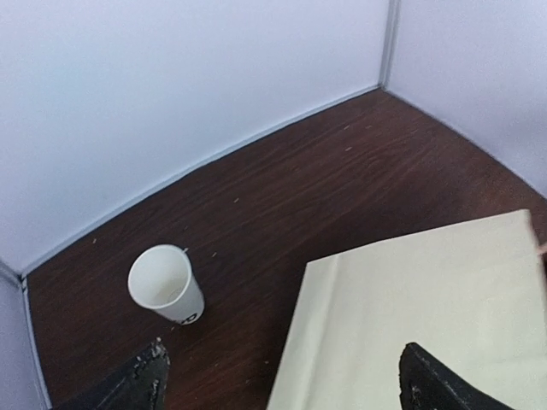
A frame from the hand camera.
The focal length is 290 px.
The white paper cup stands eleven centimetres high.
